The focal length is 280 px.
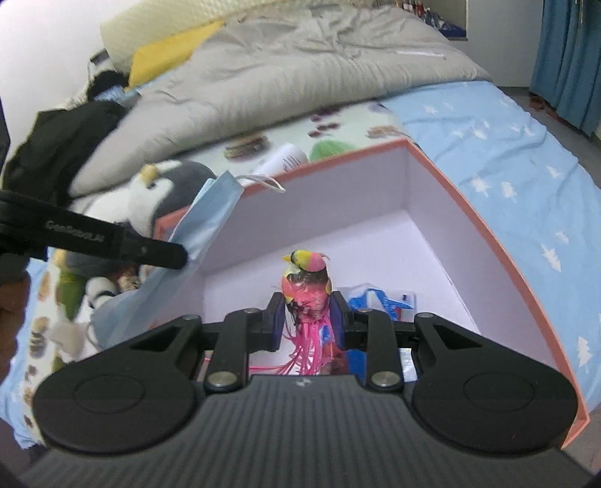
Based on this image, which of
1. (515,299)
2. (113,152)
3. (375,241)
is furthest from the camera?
(113,152)

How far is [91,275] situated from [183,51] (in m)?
1.47

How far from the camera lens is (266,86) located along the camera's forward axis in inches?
21.05

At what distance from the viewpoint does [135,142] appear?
57.5cm

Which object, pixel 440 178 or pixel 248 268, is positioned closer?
pixel 440 178

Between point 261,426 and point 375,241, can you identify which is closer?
point 261,426

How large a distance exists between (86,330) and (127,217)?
204 millimetres

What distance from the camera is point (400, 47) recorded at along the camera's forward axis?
712 mm

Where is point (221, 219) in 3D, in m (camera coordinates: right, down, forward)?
(-0.066, -0.010, 0.212)

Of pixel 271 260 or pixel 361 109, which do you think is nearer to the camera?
pixel 271 260

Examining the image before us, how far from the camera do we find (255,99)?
0.53 m

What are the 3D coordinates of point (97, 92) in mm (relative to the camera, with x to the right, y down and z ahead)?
(-1388, -930, 1300)

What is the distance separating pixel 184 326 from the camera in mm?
80

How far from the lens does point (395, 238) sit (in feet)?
1.15

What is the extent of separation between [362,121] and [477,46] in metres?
1.50

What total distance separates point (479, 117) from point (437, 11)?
1521 millimetres

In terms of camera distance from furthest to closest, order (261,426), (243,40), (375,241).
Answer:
(243,40), (375,241), (261,426)

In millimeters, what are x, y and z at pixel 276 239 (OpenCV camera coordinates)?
(-38, 10, 363)

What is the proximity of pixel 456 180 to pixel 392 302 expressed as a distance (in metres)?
0.26

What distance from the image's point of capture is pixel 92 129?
2.128 feet

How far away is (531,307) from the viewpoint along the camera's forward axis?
0.506 feet

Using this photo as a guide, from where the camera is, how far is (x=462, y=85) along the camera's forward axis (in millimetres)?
582

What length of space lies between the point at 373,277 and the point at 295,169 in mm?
156
